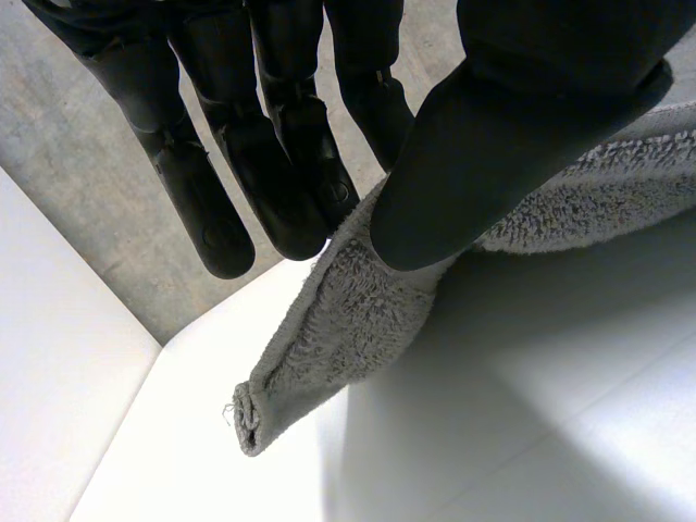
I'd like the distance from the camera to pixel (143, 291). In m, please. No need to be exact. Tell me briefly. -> I'd say 0.64 m.
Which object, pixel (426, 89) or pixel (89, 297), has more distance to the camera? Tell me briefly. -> Pixel (426, 89) is the more distant one.
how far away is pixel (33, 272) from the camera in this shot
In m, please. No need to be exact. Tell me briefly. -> Looks like 0.49 m.
